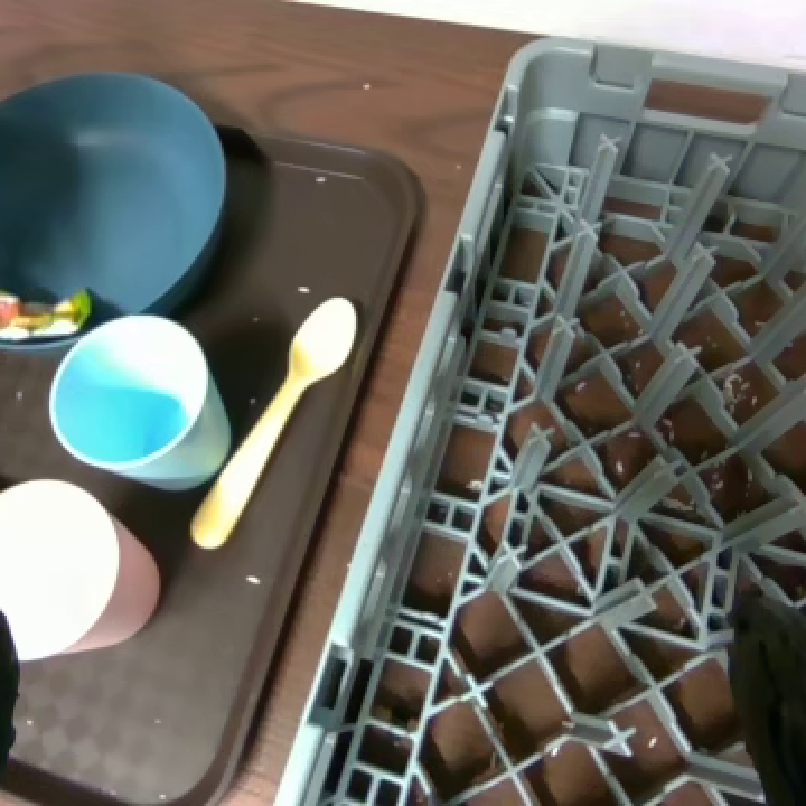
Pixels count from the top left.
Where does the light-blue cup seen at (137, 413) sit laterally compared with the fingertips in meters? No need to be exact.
left: 0.12
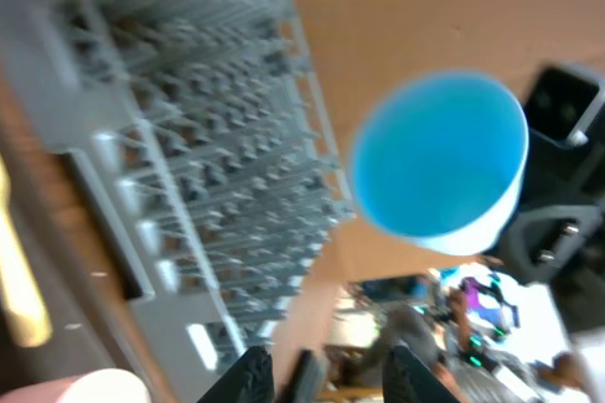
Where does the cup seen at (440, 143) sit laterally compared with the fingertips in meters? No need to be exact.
right: 0.06
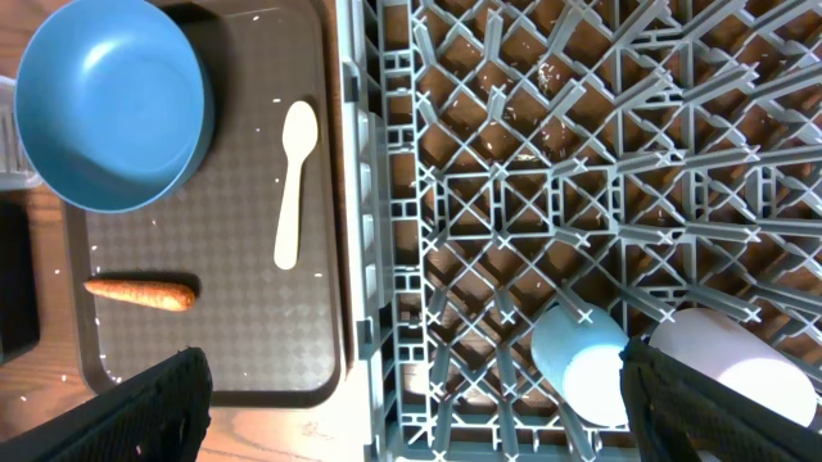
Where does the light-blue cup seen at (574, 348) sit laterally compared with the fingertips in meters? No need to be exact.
right: 0.11
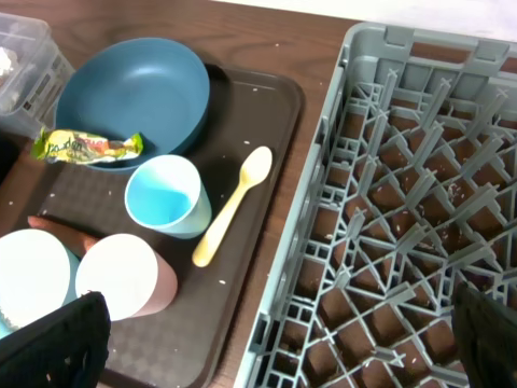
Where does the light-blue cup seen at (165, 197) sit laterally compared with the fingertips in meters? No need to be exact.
left: 0.12
